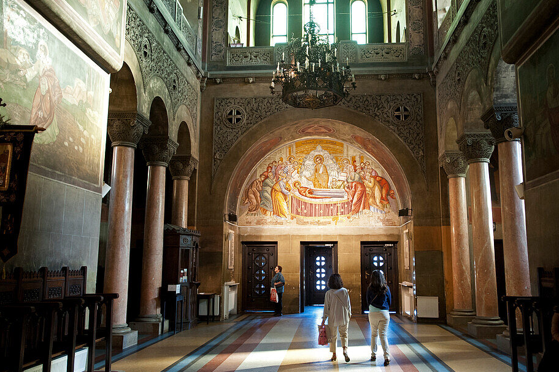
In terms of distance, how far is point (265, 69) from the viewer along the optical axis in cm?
1441

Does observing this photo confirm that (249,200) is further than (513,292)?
Yes

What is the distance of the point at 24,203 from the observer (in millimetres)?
5395

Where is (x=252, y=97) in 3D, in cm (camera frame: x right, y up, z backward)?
(-81, 268, -1440)

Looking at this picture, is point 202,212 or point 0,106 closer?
point 0,106

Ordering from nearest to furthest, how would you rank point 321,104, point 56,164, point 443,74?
point 56,164 → point 321,104 → point 443,74

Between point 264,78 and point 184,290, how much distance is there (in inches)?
263

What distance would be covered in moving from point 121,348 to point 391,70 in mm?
10334

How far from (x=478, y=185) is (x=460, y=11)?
384 cm

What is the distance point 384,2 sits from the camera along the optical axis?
1766 cm

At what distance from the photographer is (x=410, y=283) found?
13680mm

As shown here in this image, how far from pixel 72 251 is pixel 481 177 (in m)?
8.49

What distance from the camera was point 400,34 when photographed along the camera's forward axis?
1602 centimetres

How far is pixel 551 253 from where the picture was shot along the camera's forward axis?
5.66 m

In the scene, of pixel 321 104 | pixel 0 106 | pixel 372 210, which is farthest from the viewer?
pixel 372 210

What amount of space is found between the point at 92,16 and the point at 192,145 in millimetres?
6828

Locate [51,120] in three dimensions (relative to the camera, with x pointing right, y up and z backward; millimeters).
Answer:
(-2824, 817, -5964)

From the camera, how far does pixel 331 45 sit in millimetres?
10790

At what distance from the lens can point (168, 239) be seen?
11547 mm

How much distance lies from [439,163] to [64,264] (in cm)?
1042

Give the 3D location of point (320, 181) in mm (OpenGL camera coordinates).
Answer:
(1448, 163, -16684)

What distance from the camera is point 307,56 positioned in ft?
32.7

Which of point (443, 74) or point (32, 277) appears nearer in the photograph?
point (32, 277)
